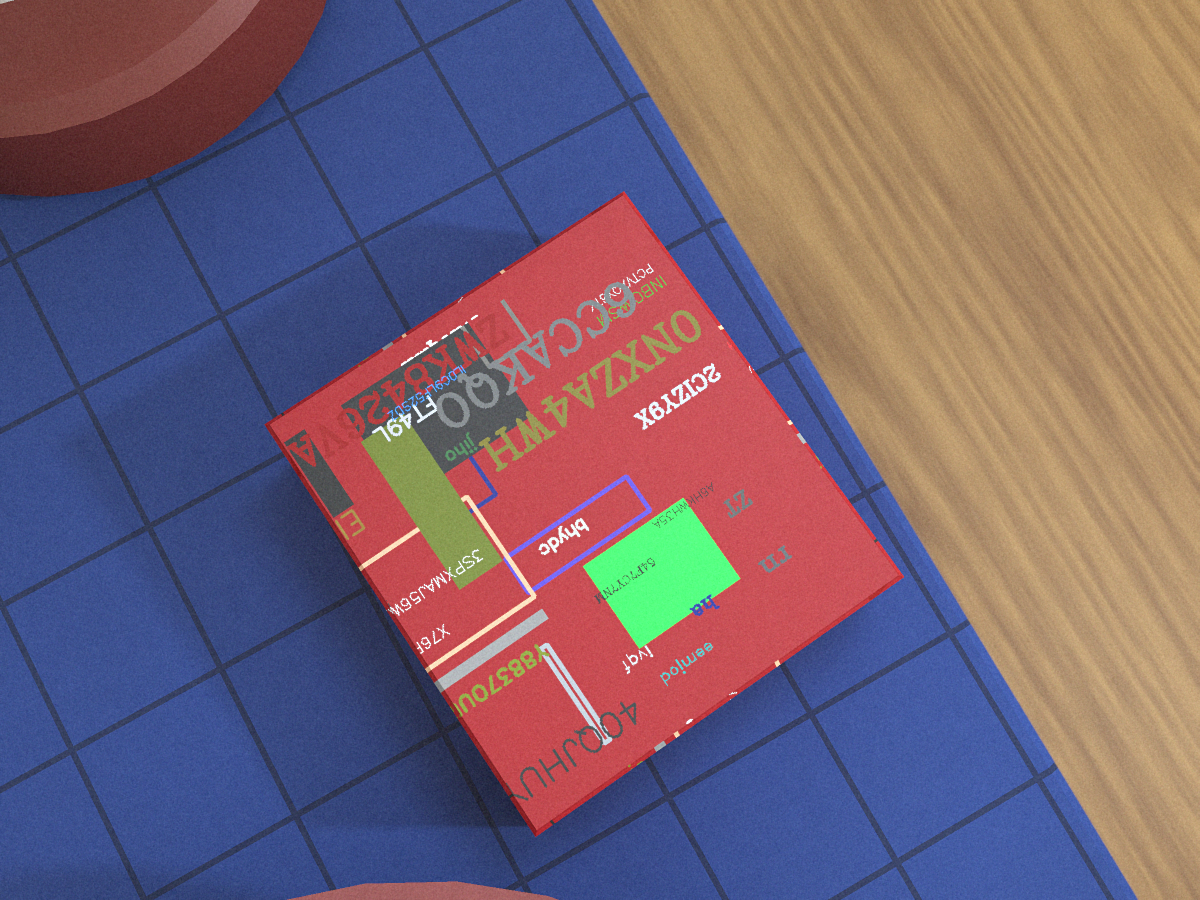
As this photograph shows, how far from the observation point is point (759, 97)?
39.74 inches

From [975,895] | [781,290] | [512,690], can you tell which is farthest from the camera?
[781,290]

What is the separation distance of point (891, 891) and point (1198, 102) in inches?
35.34

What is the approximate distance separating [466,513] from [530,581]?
0.051ft

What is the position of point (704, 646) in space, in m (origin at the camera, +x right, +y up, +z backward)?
(0.017, -0.032, -0.235)

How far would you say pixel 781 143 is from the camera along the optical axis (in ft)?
3.290

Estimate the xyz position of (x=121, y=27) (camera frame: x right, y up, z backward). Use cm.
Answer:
(-8.2, 7.2, -24.8)

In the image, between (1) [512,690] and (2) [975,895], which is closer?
(1) [512,690]

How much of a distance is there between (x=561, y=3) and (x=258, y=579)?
126 millimetres

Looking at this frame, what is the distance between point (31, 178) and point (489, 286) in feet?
0.295

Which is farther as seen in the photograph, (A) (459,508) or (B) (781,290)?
(B) (781,290)

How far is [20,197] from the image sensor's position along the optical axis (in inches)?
10.97

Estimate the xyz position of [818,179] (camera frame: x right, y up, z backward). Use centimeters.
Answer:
(15.0, 18.5, -99.8)

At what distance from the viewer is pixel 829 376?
3.187 ft

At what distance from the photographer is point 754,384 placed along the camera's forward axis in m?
0.244

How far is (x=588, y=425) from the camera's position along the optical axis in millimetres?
242

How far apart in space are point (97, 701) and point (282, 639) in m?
0.034

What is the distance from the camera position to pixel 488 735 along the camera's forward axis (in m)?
0.232

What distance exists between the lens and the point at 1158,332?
3.213 feet

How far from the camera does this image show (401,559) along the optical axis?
238mm

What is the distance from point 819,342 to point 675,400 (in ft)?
2.453

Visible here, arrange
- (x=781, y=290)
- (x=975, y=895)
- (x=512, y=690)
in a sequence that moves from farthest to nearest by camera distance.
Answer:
(x=781, y=290), (x=975, y=895), (x=512, y=690)
